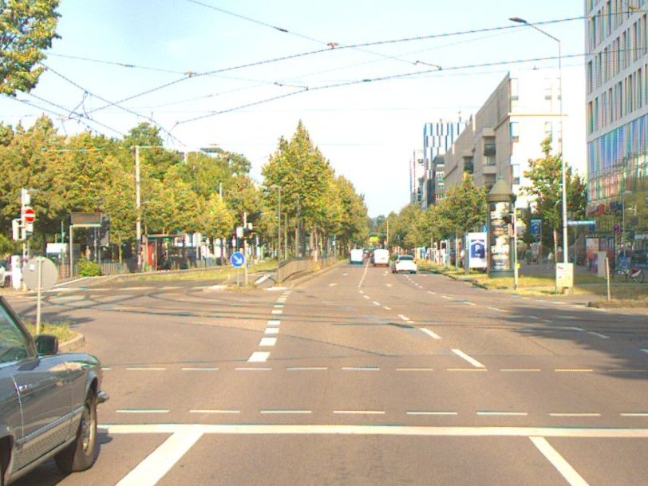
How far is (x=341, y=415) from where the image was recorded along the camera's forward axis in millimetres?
12445

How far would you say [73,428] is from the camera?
331 inches

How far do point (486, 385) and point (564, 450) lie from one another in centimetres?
486

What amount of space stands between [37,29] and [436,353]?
7434 mm

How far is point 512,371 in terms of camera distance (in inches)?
655

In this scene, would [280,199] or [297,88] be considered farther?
[280,199]

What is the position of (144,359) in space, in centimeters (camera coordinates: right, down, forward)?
(-256, 160, 1856)

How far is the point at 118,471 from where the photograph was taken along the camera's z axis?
931cm

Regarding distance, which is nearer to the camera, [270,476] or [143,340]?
[270,476]

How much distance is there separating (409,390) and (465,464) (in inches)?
198

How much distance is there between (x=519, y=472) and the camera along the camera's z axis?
9.23 metres

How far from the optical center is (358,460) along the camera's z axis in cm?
962

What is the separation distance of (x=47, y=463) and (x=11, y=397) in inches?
40.2

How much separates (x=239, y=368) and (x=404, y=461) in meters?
7.72

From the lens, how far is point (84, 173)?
74.1 metres

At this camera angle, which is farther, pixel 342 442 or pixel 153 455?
pixel 342 442

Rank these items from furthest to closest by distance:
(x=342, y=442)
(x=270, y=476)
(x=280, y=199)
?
1. (x=280, y=199)
2. (x=342, y=442)
3. (x=270, y=476)

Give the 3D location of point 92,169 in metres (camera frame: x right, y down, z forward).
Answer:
(-13.13, -3.99, 74.10)

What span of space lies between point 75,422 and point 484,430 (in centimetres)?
423

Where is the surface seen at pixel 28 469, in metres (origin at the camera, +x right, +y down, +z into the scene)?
(-1.70, 1.24, 7.48)

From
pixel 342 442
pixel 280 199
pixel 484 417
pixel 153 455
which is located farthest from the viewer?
pixel 280 199

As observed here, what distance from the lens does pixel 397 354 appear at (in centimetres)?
1919

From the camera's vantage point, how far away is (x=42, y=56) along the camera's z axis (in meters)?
18.7
